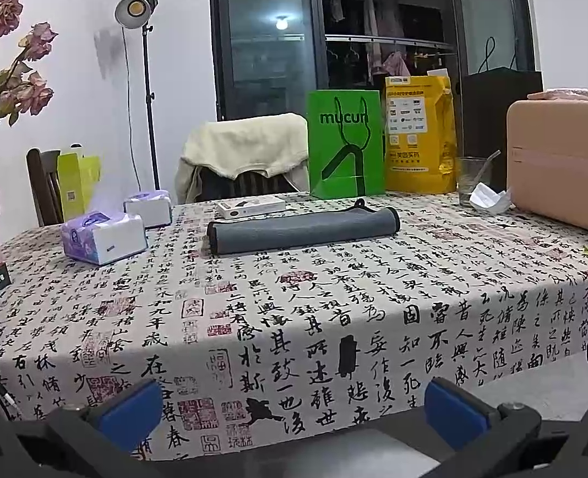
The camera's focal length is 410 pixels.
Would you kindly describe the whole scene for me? A table covered with a cloth printed with Chinese calligraphy and red seals holds a rolled grey item, tissue packs, a green bag, a yellow bag, a glass and a pink case. Behind it are a chair draped with a cream cloth, a standing lamp and a dark-framed glass panel. Two dark gripper fingers with blue pads show at the bottom.
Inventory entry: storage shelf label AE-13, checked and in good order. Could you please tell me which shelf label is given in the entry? AE-13
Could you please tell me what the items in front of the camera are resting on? A table with a calligraphy-print cloth
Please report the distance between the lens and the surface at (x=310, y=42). 2.370 metres.
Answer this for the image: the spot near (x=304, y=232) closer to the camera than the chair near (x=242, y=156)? Yep.
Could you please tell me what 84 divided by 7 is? 12
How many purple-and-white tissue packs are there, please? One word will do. Two
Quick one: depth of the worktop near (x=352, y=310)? 0.379 metres.
